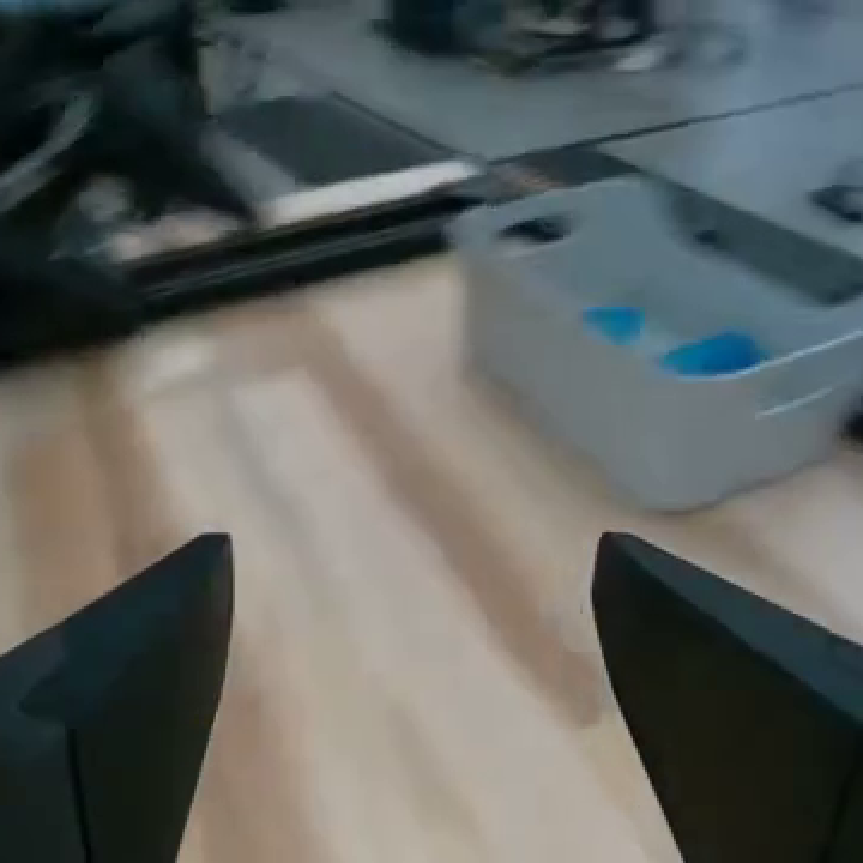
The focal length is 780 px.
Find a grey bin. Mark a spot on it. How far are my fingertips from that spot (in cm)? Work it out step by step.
Where the fingertips would meet: at (418, 571), depth ≈ 10.9 cm
Grey bin: at (693, 435), depth ≈ 32.2 cm
Ahead = object depth - fingertip depth = 32.2 - 10.9 = 21.3 cm
Right of the fingertips ≈ 13.5 cm
Down from the fingertips ≈ -2.0 cm
Distance = √(ahead² + right² + down²) = √(21.3² + 13.5² + (-2.0)²) = 25.3 cm
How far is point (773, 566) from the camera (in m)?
0.333
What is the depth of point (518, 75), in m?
3.712
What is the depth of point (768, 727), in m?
0.070
